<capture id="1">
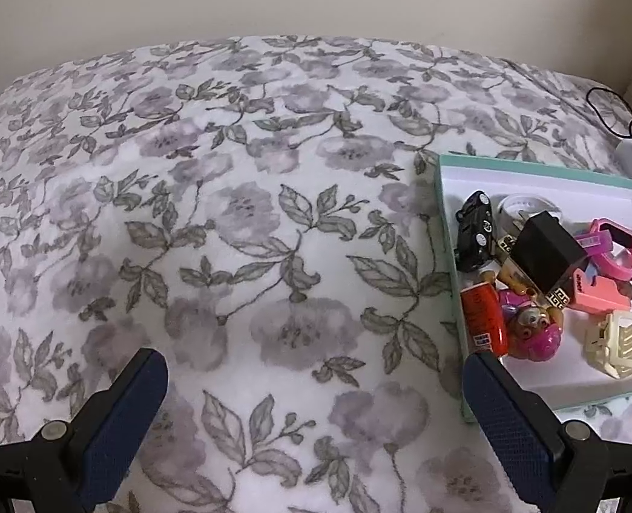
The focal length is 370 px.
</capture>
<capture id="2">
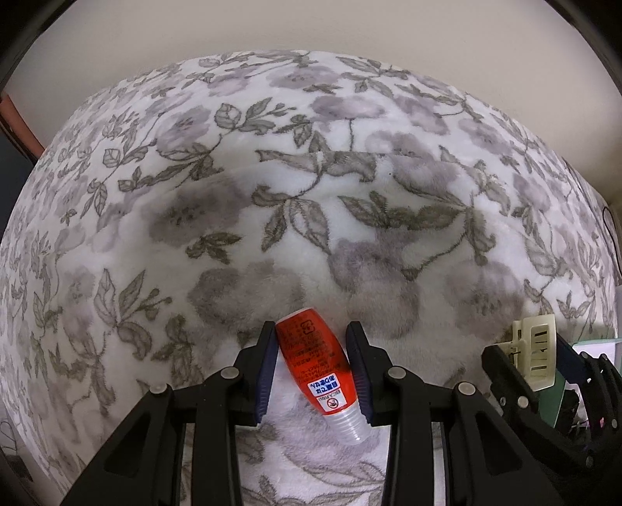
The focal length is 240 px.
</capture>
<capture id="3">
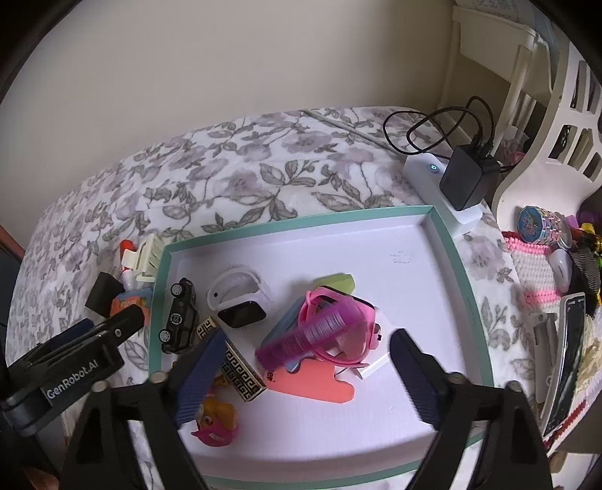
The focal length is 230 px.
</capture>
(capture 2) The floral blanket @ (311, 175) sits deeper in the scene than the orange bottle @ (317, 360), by 54 mm.
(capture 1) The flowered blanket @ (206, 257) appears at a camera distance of 303 mm.
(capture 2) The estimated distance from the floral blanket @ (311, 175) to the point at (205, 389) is 138 mm.
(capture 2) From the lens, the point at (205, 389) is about 65 mm away.
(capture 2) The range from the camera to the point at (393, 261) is 136 mm.
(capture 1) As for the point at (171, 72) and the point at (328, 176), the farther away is the point at (171, 72).
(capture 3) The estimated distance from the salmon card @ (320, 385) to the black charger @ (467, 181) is 225 mm.
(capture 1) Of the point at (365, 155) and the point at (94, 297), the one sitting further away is the point at (365, 155).
